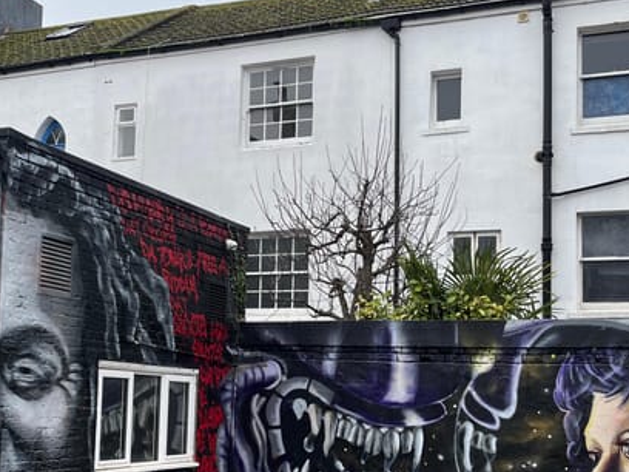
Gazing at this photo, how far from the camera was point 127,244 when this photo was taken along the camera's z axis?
8640 mm

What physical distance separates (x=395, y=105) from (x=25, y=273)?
10.2 meters

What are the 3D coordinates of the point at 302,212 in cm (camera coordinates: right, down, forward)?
(-20, -38, 1572)

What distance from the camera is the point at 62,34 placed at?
2061 cm

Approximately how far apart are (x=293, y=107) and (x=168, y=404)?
9.00 m

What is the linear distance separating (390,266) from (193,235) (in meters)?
4.04

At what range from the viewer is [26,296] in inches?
282

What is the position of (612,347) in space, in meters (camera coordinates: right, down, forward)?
(2.79, 1.06, 9.26)

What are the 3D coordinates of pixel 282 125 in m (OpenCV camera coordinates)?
(-0.58, -1.95, 17.31)

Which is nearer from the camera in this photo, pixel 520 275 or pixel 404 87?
pixel 520 275

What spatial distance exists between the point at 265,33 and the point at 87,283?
33.3 feet

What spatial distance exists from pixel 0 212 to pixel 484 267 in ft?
17.7

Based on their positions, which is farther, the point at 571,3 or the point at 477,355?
the point at 571,3

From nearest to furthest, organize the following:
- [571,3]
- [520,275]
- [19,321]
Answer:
1. [19,321]
2. [520,275]
3. [571,3]

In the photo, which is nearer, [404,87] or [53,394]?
[53,394]

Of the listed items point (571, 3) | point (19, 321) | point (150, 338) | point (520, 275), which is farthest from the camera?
point (571, 3)

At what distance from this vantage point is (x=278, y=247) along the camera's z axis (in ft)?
54.3

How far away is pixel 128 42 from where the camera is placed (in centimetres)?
1876

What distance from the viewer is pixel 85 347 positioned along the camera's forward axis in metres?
7.86

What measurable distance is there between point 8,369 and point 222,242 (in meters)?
3.94

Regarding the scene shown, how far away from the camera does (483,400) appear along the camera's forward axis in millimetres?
9602

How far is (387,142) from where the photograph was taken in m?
16.4

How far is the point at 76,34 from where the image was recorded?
20418 millimetres
